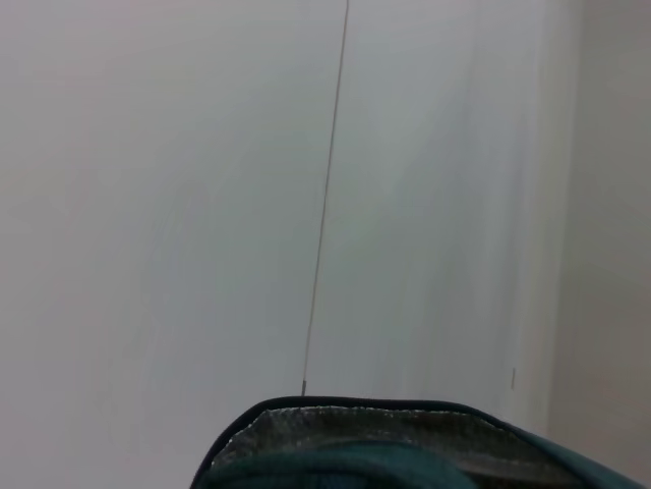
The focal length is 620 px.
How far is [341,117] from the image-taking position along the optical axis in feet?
2.15

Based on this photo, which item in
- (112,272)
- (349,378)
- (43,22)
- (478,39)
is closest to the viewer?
(43,22)

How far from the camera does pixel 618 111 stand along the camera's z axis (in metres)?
1.52

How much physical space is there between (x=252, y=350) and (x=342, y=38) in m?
0.33

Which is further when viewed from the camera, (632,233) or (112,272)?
(632,233)

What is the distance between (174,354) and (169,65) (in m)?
0.22

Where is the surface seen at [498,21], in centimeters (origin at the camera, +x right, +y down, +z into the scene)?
(29.9, -37.4, 103.8)

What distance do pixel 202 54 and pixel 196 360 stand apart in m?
0.24

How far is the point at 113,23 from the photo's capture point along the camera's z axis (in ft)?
1.37

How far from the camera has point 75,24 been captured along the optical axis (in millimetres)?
393

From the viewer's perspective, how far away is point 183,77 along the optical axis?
1.544 ft

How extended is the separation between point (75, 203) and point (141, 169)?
0.06 metres

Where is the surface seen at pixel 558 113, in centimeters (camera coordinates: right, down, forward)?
(54.2, -30.2, 141.2)

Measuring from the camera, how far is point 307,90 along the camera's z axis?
1.978 feet

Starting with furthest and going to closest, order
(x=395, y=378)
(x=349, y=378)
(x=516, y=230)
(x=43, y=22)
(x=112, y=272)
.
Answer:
1. (x=516, y=230)
2. (x=395, y=378)
3. (x=349, y=378)
4. (x=112, y=272)
5. (x=43, y=22)

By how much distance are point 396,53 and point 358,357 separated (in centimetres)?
36.4

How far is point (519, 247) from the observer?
4.011ft

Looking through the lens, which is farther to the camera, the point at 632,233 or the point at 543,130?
the point at 632,233

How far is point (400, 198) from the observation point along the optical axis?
0.78 metres

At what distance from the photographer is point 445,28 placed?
2.815ft

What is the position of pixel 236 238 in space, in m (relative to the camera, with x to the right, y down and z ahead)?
(-0.070, -0.007, 0.529)

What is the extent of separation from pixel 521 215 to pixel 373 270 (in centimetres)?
59.0
